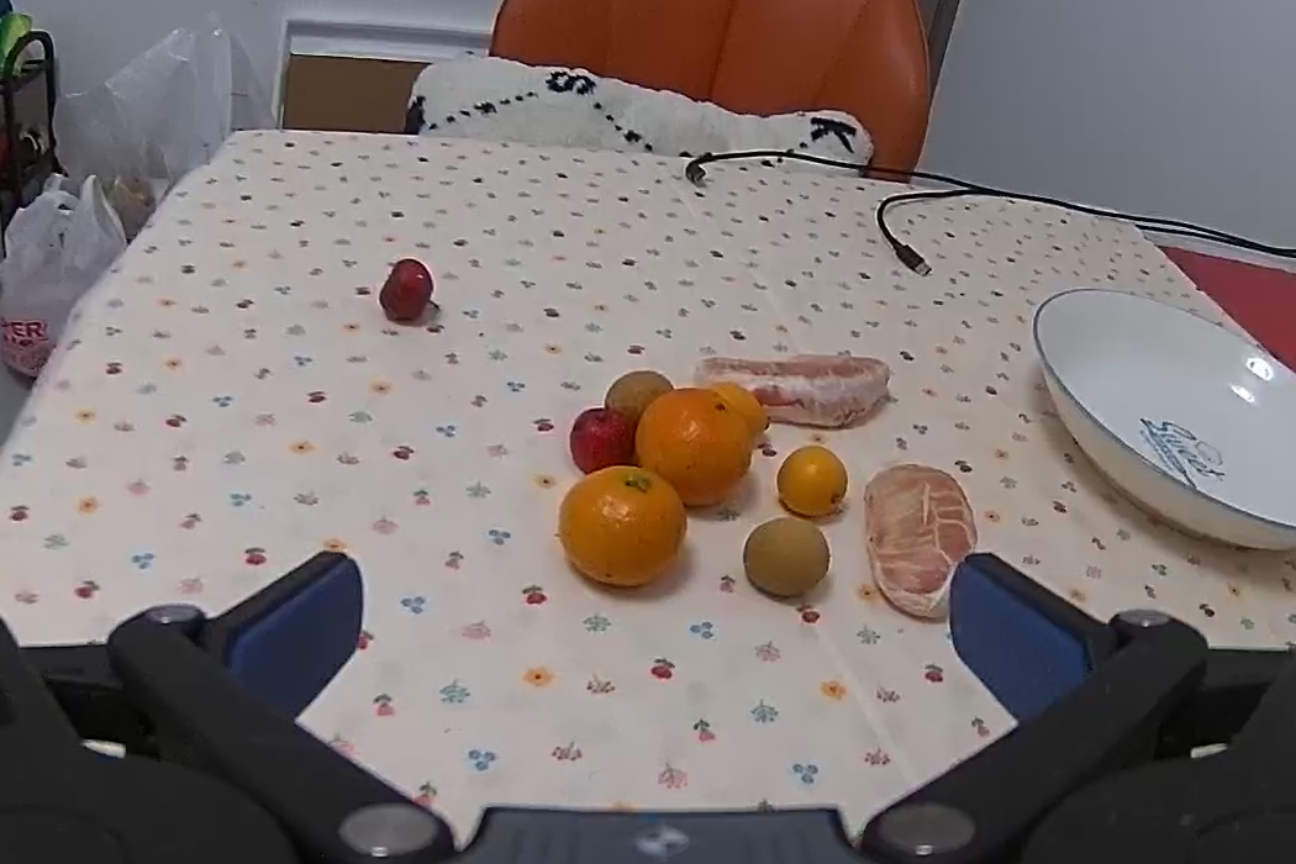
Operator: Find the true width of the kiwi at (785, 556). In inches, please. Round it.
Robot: Approx. 1 inch
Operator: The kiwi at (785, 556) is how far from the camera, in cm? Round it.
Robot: Approx. 28 centimeters
